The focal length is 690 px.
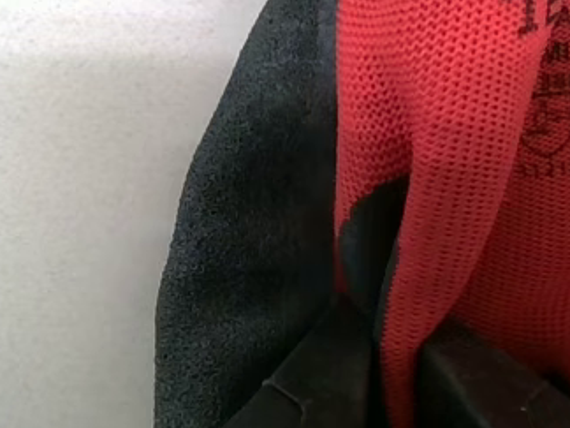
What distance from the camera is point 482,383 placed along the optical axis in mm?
73

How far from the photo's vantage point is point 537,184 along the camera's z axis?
105mm

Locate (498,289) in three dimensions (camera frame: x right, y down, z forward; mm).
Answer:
(34, 12, 108)

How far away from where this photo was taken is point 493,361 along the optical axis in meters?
0.079

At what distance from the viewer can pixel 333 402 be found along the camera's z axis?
69mm

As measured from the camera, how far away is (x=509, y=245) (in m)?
0.107

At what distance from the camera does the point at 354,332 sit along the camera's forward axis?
0.291 feet

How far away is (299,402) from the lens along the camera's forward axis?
0.069m

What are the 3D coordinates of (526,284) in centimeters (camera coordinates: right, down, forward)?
(3.9, 1.1, 10.8)

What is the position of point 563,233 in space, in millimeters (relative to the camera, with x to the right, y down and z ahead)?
(44, 3, 106)

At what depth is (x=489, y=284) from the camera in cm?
10.8

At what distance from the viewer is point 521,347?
0.109 meters
